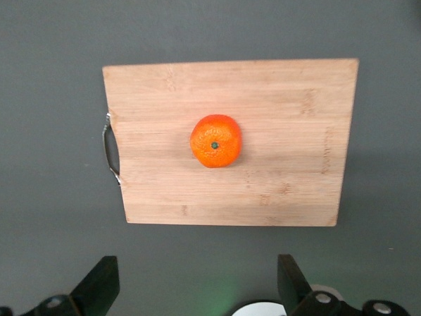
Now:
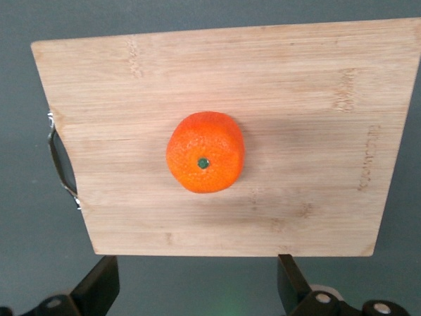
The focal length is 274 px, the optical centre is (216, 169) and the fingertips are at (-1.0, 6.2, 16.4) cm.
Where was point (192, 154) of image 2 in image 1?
[208, 139]
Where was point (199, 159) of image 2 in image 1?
[212, 142]
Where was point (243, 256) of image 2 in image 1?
[240, 225]
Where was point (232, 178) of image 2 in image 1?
[233, 156]
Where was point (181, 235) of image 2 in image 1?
[194, 207]
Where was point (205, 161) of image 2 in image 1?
[216, 144]
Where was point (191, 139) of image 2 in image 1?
[207, 129]
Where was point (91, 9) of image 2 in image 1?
[143, 47]
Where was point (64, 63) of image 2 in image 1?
[123, 80]
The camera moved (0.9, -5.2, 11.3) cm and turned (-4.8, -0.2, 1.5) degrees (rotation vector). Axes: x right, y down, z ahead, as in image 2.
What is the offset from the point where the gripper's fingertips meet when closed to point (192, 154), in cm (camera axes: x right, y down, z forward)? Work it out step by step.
Match in image 1: (208, 139)
Lens distortion: small
Without the rotation = (208, 139) rotated by (4.8, 0.2, -1.5) degrees = (208, 116)
Shift in y = 116 - 154 = -38 px
Pixels from centre = 116 - 169 = -53 px
Depth = (focal length · move down - pixels from centre · move ahead) / shift = (274 · (-5.2) - (-53) · 11.3) / (-38) = (-1424.8 - (-598.9)) / (-38) = -825.9 / (-38) = 21.7 cm
Right of the camera = (x - centre x) · depth / focal length = (192 - 216) · 21.7 / 274 = -1.9 cm
Down from the camera = (y - centre y) · depth / focal length = (154 - 169) · 21.7 / 274 = -1.2 cm
From the fingertips = (right, down, depth) - fingertips = (-1.9, -1.2, 21.7) - (-1.0, 6.2, 16.4) = (-0.9, -7.4, 5.3) cm
Would closing now pinch that exact spot? no
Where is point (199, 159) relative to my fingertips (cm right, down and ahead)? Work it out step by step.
Match in image 1: (212, 142)
Lens distortion: small
Without the rotation = (212, 142) rotated by (4.8, 0.2, -1.5) degrees = (212, 119)
Shift in y = 119 - 159 = -40 px
Pixels from centre = 119 - 169 = -50 px
Depth = (focal length · move down - pixels from centre · move ahead) / shift = (274 · (-5.2) - (-50) · 11.3) / (-40) = (-1424.8 - (-565)) / (-40) = -859.8 / (-40) = 21.5 cm
Right of the camera = (x - centre x) · depth / focal length = (199 - 216) · 21.5 / 274 = -1.3 cm
Down from the camera = (y - centre y) · depth / focal length = (159 - 169) · 21.5 / 274 = -0.8 cm
From the fingertips = (right, down, depth) - fingertips = (-1.3, -0.8, 21.5) - (-1.0, 6.2, 16.4) = (-0.3, -7.0, 5.1) cm
Would closing now pinch that exact spot? no
